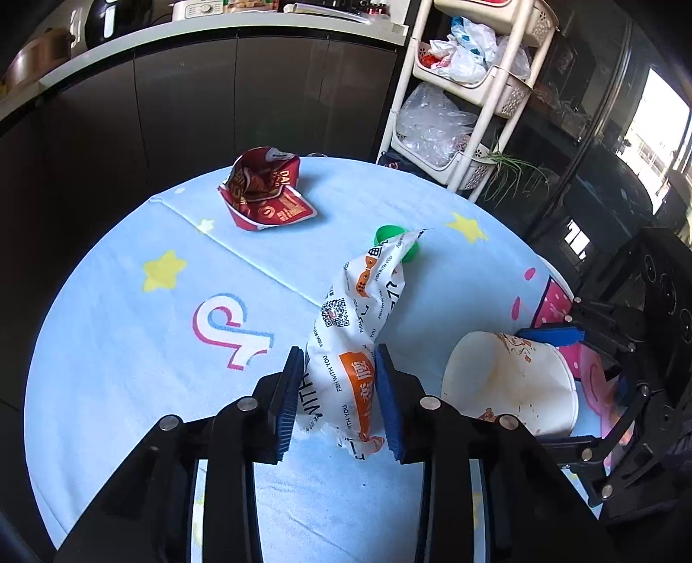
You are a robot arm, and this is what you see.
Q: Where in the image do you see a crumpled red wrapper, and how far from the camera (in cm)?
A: (266, 190), 22.3 cm
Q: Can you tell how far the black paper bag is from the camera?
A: not in the image
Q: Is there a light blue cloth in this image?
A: yes
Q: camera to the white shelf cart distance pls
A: 47.3 cm
